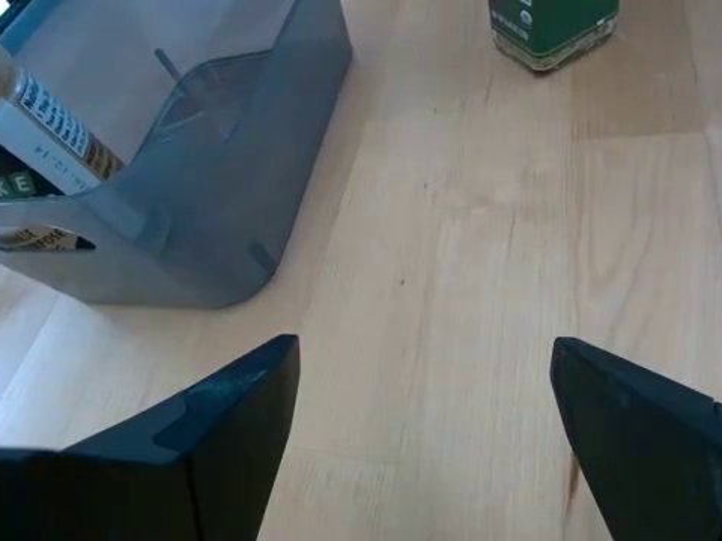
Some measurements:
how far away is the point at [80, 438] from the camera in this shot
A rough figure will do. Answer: Somewhere near 19 centimeters.
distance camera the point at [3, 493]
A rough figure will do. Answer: 4 centimeters.
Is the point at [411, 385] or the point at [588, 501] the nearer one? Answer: Should be the point at [588, 501].
